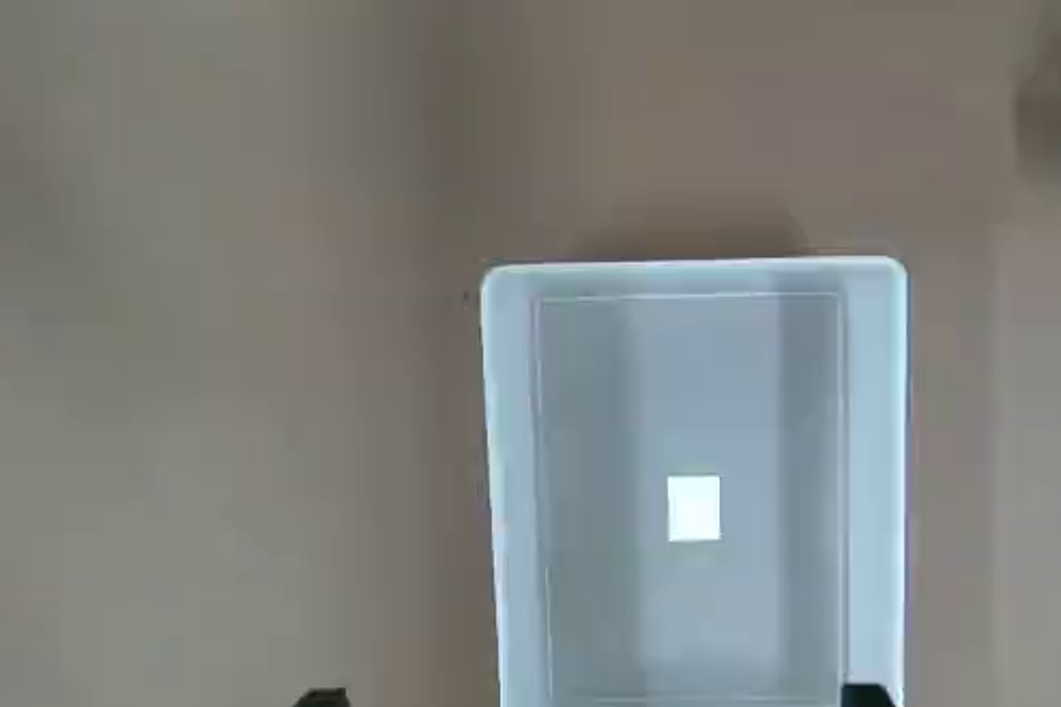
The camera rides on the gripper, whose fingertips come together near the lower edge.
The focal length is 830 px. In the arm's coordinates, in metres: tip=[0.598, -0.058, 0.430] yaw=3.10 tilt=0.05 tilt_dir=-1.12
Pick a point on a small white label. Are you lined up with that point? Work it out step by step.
Small white label: pixel (694, 508)
Where the gripper would land: (653, 433)
Offset right in the picture ~ 0.029 m
Offset up in the picture ~ -0.053 m
Picture right, in the arm's axes = (cos(yaw), sin(yaw)) = (cos(3.10), sin(3.10)) = (-0.999, 0.042)
Picture up, in the arm's axes = (-sin(yaw), cos(yaw)) = (-0.042, -0.999)
Move = offset right * picture right + offset up * picture up = 0.029 * (-0.999, 0.042) + (-0.053) * (-0.042, -0.999) = (-0.027, 0.054) m
Goal = tip + move = (0.598, -0.058) + (-0.027, 0.054) = (0.571, -0.004) m
Length of the move = sqrt((-0.027)**2 + 0.054**2) = 0.060 m
Lined up (within 0.02 m)? 0.060 >= 0.02, so no
